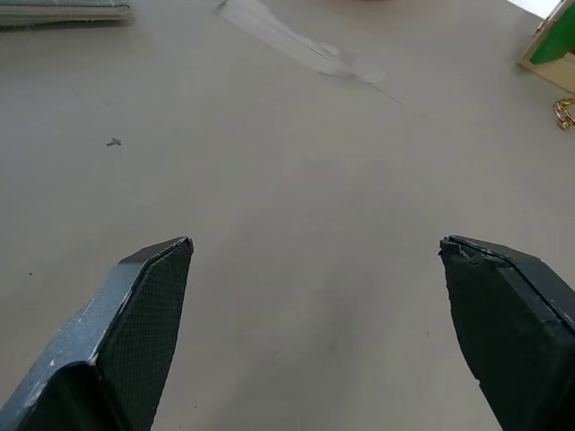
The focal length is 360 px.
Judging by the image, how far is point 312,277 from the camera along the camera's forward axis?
19.1cm

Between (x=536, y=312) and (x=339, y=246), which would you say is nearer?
(x=536, y=312)

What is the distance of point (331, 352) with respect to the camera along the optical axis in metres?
0.164

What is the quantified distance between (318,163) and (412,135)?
0.107 m

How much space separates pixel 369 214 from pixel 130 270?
0.184 meters

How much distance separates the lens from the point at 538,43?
15.95 inches

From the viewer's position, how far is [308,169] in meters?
0.249

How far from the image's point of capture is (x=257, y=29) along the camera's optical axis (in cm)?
35.4

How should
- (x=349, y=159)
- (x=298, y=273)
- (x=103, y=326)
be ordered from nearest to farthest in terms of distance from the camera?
(x=103, y=326) → (x=298, y=273) → (x=349, y=159)

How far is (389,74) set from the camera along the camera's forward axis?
0.361 m

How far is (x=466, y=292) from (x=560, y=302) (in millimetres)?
25

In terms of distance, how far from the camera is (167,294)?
0.274ft

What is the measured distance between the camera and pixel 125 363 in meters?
0.062

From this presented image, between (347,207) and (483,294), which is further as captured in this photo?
(347,207)

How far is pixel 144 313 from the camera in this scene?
6.9cm

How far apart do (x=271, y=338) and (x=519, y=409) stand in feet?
0.359

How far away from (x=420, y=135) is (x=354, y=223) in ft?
0.447

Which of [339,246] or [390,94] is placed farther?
[390,94]

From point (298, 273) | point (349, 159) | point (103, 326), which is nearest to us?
point (103, 326)

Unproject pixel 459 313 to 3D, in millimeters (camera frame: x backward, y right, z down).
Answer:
(-89, 45, 25)

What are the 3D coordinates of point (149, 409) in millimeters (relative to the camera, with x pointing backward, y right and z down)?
(-69, -26, 38)

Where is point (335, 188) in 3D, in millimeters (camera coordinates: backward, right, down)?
(-243, 36, -19)

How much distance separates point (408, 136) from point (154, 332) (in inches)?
11.15
